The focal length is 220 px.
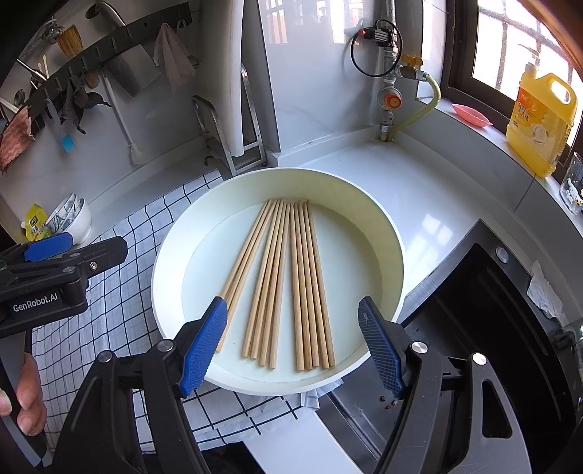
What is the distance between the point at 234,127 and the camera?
12.69 inches

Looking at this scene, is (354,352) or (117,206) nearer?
(354,352)

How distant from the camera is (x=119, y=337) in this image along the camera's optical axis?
258mm

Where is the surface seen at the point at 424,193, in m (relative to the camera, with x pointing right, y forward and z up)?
(0.260, 0.377, 0.109)

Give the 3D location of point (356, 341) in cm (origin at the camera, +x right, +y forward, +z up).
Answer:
(6.9, 22.0, -9.9)

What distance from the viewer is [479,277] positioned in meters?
0.317

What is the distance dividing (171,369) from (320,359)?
0.592ft

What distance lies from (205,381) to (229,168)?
375mm

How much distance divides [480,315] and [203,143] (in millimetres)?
807

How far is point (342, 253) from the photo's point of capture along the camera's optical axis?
287mm

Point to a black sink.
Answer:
(491,317)

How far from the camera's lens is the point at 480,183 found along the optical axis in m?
0.334

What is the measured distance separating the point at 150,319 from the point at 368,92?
0.618 meters

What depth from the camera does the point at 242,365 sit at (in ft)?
0.703

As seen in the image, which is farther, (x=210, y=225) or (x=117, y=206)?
(x=117, y=206)

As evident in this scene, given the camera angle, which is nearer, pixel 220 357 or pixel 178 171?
pixel 220 357

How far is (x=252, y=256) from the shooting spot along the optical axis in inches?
11.46

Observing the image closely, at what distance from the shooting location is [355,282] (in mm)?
262

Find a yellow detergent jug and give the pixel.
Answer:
(539,120)
